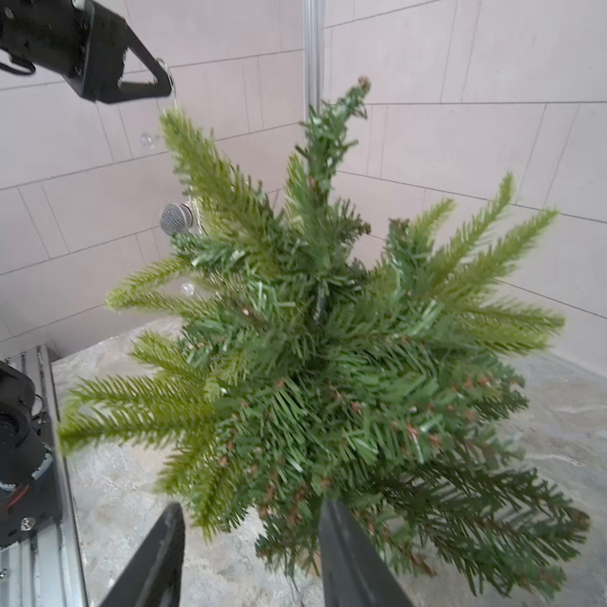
Prompt: How much more forward travel do the fingers need to be level with the foliage? A rough figure will do. Reply in plain English.
Response: 88 mm more.

Prompt: lateral delta fingertips to the foliage
A rough figure will do. Reply in plain English.
Response: Estimate: 42 mm right.

